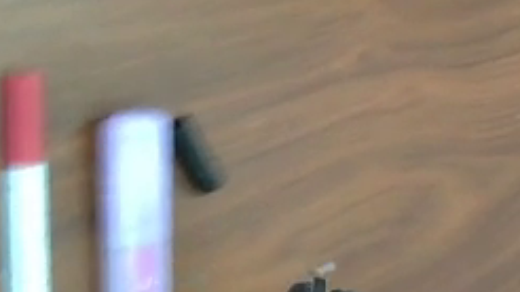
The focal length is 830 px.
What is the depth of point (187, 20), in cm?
31.6
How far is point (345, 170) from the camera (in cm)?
37.9
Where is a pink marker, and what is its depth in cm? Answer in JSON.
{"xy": [26, 240], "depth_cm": 27.3}
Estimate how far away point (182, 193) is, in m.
0.321
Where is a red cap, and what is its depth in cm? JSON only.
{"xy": [22, 87], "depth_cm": 26.6}
